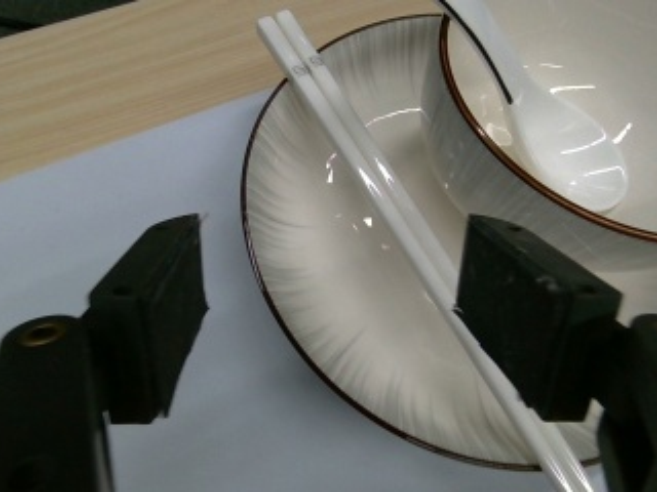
the plate seen at (331, 277) depth from viewpoint (cm) = 17.0
point (415, 370) depth from viewpoint (cm) = 16.2
point (222, 275) depth from viewpoint (cm) = 17.4
point (362, 142) depth from viewpoint (cm) = 17.7
point (655, 212) depth from viewpoint (cm) = 16.3
